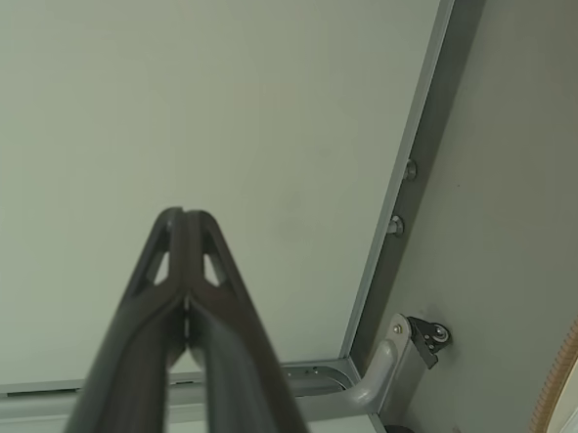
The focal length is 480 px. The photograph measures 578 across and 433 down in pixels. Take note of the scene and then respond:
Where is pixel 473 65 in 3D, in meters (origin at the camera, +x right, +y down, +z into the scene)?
(0.254, -0.214, 0.738)

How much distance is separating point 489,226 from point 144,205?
48.1 cm

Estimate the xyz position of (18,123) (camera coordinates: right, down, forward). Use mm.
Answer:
(-353, -122, 567)

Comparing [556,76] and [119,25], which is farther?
[556,76]

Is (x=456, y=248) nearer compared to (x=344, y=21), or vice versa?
(x=344, y=21)

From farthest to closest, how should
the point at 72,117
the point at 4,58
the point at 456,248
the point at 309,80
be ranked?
1. the point at 456,248
2. the point at 309,80
3. the point at 72,117
4. the point at 4,58

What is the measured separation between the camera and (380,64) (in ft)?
2.262

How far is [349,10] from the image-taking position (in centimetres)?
63.3

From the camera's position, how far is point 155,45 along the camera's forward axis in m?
0.577

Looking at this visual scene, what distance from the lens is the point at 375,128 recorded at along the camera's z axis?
29.34 inches

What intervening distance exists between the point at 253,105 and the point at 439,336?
0.452 meters

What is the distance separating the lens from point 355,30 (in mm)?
650

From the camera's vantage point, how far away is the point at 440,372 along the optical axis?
0.859 meters

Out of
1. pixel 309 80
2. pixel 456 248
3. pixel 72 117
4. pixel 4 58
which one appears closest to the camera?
pixel 4 58

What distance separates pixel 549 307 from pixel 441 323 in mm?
210

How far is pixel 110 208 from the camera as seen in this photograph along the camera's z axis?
68.1 centimetres

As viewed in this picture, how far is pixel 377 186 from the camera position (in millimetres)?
807

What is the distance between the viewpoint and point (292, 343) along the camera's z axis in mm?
963

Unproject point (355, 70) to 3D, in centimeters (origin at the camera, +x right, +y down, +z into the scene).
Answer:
(8.9, -19.9, 68.3)

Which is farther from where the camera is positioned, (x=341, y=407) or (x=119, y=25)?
(x=341, y=407)

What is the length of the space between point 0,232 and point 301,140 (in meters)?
0.468

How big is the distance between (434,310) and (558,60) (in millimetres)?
420

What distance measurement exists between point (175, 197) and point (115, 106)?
0.169 meters
